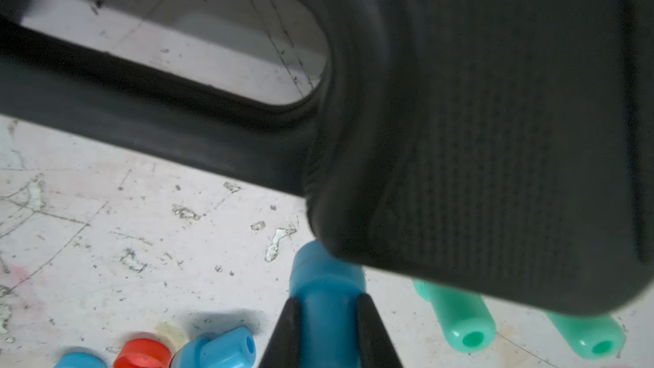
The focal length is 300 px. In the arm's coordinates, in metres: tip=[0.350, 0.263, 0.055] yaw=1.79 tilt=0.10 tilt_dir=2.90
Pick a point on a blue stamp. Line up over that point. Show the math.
Blue stamp: at (326, 347)
Going straight down, the gripper lands at: (325, 313)
Gap right in the image ~ 0.000 m
Gap up in the image ~ 0.007 m (measured parallel to the ground, though from here the point appears below the landing spot)
Image right, in the arm's axes = (cos(yaw), sin(yaw)) = (cos(1.79), sin(1.79)) = (-0.217, 0.976)
Image up, in the arm's axes = (-sin(yaw), cos(yaw)) = (-0.976, -0.217)
Move = gap right * image right + gap up * image up = 0.000 * (-0.217, 0.976) + 0.007 * (-0.976, -0.217) = (-0.007, -0.002) m
Target = tip + move = (0.350, 0.263) + (-0.007, -0.002) = (0.343, 0.261) m
Distance to move = sqrt((-0.007)**2 + (-0.002)**2) = 0.007 m
Lined up before moving (within 0.02 m)? 0.007 < 0.02, so yes
